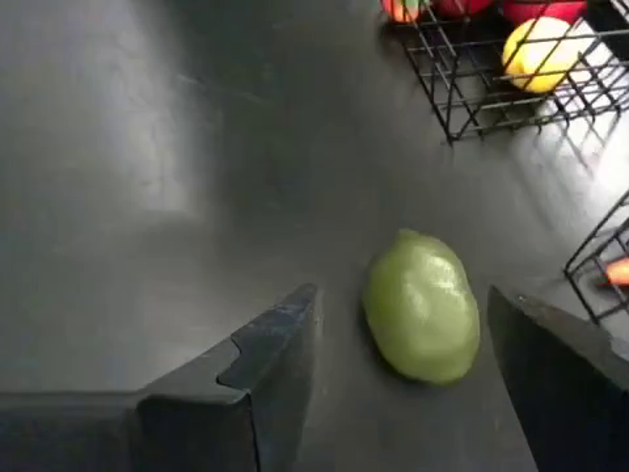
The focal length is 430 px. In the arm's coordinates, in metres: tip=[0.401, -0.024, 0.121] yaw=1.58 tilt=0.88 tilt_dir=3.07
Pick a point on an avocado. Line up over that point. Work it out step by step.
Avocado: at (419, 321)
Where the gripper would land: (373, 389)
Error right in the picture ≈ 0.018 m
Error up in the picture ≈ 0.024 m
Picture right, in the arm's axes = (cos(yaw), sin(yaw)) = (cos(1.58), sin(1.58)) = (-0.009, 1.000)
Picture up, in the arm's axes = (-sin(yaw), cos(yaw)) = (-1.000, -0.009)
Move = error right × picture right + error up × picture up = 0.018 × (-0.009, 1.000) + 0.024 × (-1.000, -0.009) = (-0.024, 0.018) m
Target = tip + move = (0.401, -0.024) + (-0.024, 0.018) = (0.377, -0.006) m
Length of the move = √((-0.024)² + 0.018²) = 0.030 m
Lined up before the move (within 0.02 m)? 0.030 ≥ 0.02, so no
